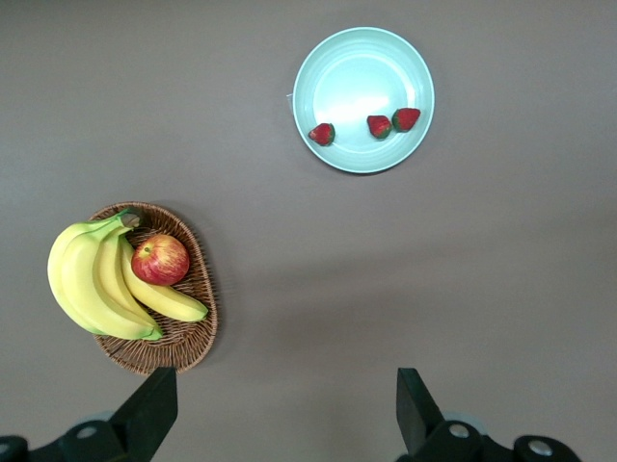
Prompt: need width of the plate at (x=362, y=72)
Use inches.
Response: 7.8 in.

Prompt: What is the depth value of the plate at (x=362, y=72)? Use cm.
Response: 53.1 cm.

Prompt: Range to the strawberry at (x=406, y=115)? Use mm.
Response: 516 mm.

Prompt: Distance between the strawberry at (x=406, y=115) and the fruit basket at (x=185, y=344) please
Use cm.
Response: 48.0 cm.

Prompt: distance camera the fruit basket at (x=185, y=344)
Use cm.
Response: 59.2 cm.

